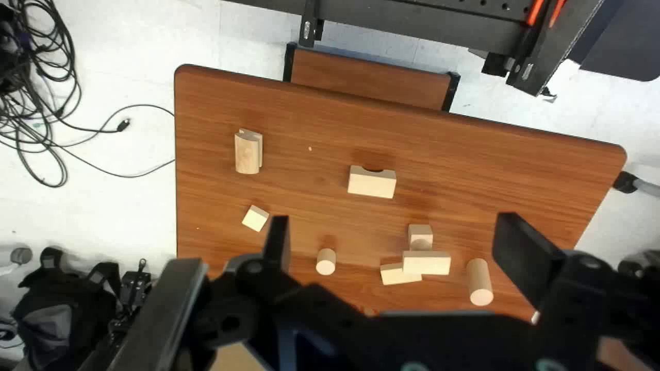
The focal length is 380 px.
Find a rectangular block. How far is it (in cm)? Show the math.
Location: (423, 262)
Endpoints: (403, 261), (450, 263)
Size in pixels = sqrt((450 - 403)**2 + (263 - 261)**2) = 47 px
Physical size ~ 6.2 cm
Depth = focal length * physical size / size in pixels = 380 * 6.2 / 47 = 50.1 cm
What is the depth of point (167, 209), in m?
1.599
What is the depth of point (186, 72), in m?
0.497
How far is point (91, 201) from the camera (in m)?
1.618
